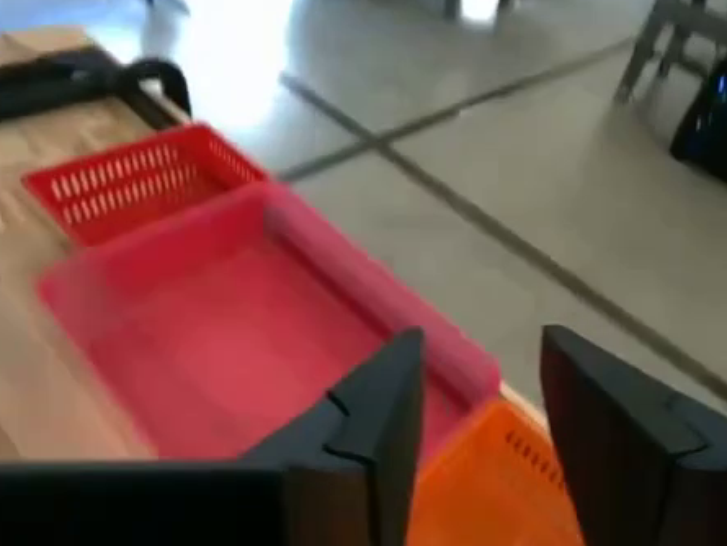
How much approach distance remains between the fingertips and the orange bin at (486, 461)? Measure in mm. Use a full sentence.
Depth-wise, along the approach, the orange bin at (486, 461) lies in front of the fingers by 195 mm.
